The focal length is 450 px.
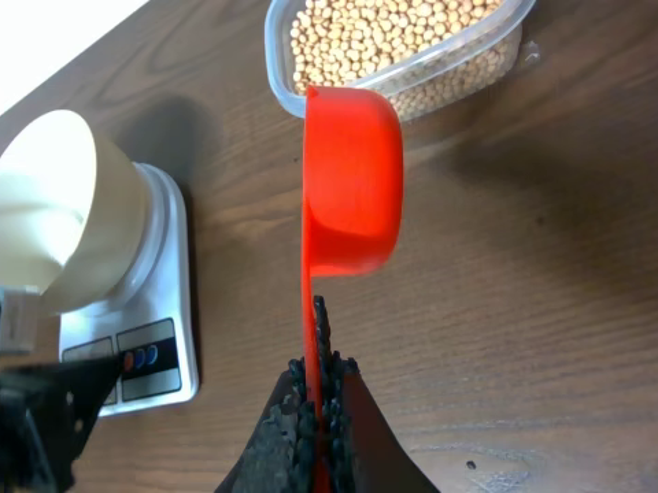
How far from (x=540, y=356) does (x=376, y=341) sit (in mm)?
91

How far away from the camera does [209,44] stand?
1.438 ft

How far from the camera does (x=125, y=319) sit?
0.36m

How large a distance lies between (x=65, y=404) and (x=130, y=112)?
0.32m

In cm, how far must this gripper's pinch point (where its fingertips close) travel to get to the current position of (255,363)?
23.2

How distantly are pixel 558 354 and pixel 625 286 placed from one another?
4.6 cm

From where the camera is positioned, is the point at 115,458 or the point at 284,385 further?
the point at 115,458

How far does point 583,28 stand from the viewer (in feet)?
0.89

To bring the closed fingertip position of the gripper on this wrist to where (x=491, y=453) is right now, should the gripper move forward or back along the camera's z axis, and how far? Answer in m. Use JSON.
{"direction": "forward", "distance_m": 0.140}

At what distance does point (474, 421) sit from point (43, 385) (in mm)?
255

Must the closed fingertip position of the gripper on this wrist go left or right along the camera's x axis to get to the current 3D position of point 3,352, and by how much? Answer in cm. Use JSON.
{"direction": "left", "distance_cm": 19.0}

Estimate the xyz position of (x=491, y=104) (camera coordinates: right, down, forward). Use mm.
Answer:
(102, -89, 284)

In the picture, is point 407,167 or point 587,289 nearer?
point 587,289

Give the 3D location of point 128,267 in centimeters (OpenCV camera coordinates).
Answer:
(-15.7, 1.7, 33.9)

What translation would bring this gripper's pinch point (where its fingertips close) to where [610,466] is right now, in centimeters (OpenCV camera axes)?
(13.5, 6.8, 11.6)

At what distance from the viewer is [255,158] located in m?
0.37

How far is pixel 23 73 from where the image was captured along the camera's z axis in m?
0.58

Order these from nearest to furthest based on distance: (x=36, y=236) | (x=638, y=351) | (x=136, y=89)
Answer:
(x=638, y=351), (x=36, y=236), (x=136, y=89)

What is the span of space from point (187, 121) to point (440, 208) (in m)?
0.27

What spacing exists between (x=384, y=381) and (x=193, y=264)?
7.43 inches

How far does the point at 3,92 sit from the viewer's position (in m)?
0.60

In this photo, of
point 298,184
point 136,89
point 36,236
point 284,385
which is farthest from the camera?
point 136,89

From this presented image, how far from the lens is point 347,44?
284mm

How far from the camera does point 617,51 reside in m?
0.26

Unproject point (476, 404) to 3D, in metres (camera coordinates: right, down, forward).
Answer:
(0.079, 0.086, 0.244)

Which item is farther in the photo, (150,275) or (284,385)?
(150,275)

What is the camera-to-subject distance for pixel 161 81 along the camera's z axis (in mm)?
462
